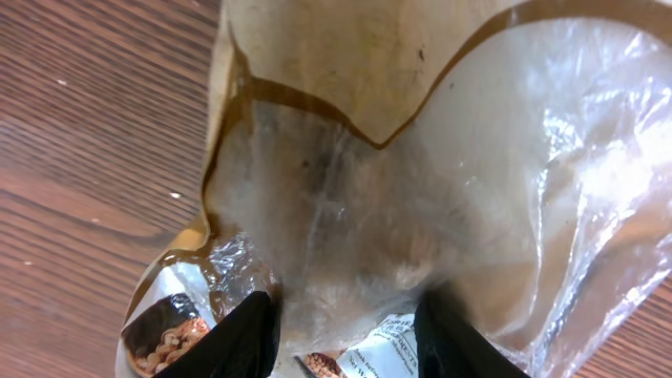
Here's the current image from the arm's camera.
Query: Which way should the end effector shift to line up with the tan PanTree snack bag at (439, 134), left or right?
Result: Right.
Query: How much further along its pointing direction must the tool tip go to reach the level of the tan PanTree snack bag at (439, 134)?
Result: Roughly 23 mm.
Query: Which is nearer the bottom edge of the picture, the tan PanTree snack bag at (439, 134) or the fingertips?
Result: The fingertips.
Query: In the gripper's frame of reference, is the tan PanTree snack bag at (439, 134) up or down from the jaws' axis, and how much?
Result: 44 mm up.
